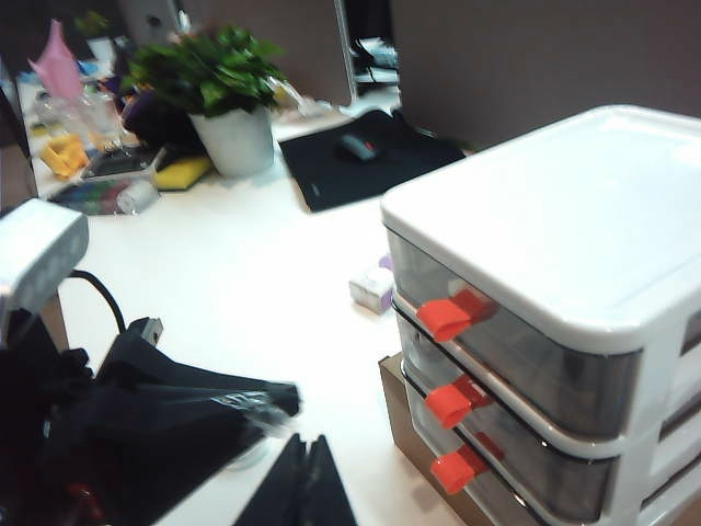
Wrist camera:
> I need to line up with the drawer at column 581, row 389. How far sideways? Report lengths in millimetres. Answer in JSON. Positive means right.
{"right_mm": 82}
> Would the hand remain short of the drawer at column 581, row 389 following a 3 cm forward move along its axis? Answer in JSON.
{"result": true}
